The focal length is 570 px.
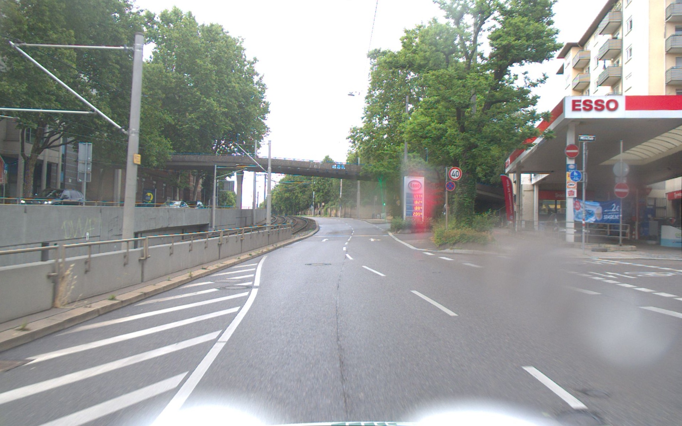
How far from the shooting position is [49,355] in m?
6.26

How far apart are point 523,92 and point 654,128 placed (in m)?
7.94

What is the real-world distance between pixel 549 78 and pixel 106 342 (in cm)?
2352

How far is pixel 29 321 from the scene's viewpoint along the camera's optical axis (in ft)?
24.2

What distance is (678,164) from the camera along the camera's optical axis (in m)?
39.5

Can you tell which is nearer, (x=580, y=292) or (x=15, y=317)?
(x=15, y=317)

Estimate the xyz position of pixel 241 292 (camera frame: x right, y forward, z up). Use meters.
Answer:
(-2.14, 11.64, -1.61)

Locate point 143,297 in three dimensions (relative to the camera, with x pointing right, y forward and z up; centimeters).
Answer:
(-370, 1045, -152)

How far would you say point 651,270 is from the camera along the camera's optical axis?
1488cm

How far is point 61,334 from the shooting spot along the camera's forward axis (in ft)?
24.4

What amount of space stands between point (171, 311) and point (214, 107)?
2328 inches

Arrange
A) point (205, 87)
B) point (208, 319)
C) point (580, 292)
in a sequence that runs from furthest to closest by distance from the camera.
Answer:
point (205, 87), point (580, 292), point (208, 319)

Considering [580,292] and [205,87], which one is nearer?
[580,292]

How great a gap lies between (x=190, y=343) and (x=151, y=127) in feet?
171

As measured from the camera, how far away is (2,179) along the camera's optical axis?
4206 cm

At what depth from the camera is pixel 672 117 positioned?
2467 cm

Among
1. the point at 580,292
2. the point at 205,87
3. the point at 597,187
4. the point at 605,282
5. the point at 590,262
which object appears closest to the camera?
the point at 580,292

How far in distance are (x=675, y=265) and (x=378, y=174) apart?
37.7 m

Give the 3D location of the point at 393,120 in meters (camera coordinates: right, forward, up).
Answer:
(5.09, 62.80, 9.26)

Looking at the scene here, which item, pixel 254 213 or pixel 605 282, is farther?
pixel 254 213

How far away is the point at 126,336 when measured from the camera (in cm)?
725

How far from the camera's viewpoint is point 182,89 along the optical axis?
66805 mm

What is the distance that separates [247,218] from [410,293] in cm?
5587
